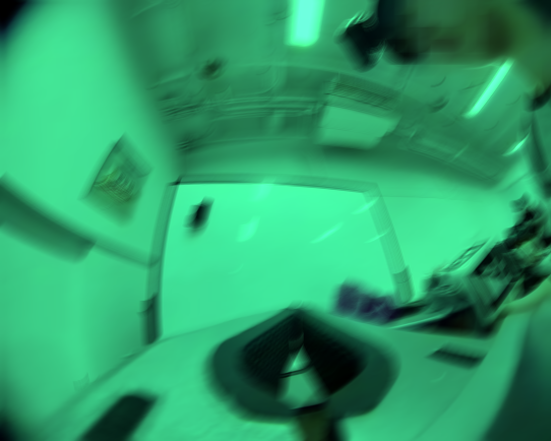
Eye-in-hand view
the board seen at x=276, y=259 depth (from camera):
0.632 metres
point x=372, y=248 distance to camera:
0.715 metres
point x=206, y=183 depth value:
0.762 metres
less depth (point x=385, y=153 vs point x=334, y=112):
point x=334, y=112
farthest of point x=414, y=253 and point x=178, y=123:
point x=178, y=123
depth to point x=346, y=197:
0.852 metres
